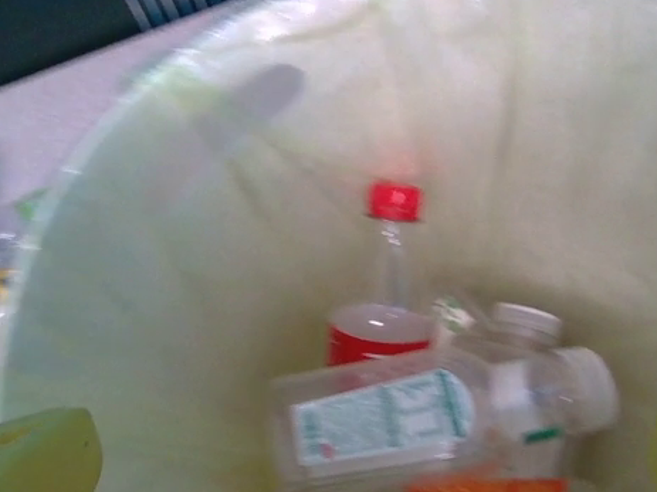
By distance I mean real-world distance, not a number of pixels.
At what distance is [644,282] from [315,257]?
0.557 feet

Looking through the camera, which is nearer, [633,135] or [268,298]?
[633,135]

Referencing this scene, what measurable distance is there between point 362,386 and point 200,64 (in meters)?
0.151

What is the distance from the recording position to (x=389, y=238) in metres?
0.307

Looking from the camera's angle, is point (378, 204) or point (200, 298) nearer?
point (200, 298)

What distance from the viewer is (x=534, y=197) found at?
0.954 feet

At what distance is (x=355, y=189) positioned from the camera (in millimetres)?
303

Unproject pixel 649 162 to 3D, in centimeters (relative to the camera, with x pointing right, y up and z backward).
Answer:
(13.8, 3.6, -22.9)

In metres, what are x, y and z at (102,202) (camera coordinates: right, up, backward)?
(-0.078, 0.015, -0.196)

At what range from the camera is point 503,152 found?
0.905ft

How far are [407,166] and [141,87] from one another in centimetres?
15.1

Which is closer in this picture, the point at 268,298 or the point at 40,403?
the point at 40,403

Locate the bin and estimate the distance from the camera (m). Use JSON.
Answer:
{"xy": [190, 236], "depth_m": 0.243}

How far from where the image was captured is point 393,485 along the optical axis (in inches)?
9.47

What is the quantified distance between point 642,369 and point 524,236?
9.3 cm

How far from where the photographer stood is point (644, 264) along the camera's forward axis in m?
0.261

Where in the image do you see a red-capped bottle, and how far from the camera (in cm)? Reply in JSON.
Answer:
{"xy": [388, 264], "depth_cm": 31.1}

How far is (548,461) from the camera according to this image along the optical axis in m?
0.261

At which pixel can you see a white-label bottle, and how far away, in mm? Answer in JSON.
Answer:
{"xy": [402, 423], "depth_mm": 238}

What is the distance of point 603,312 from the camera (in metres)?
0.295
